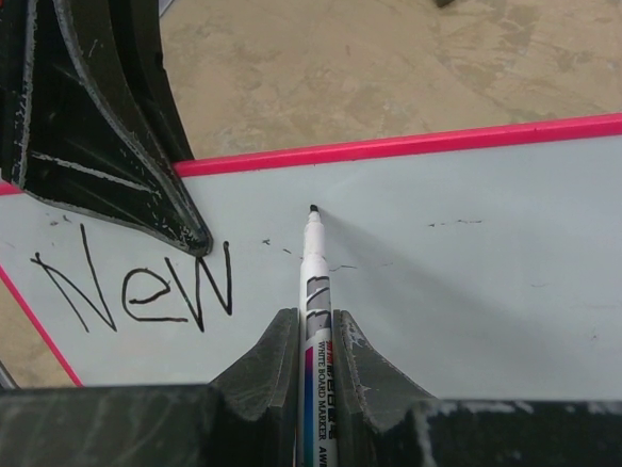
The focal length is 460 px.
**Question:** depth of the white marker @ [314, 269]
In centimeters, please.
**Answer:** roughly 14.9 cm

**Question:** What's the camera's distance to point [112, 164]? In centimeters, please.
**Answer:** roughly 18.9 cm

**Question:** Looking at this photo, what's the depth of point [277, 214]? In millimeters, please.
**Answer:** roughly 188 mm

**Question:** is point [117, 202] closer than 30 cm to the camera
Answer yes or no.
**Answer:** yes

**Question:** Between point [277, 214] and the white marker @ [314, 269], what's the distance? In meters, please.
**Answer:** roughly 0.046 m

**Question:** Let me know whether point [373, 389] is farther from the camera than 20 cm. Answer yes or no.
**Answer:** no

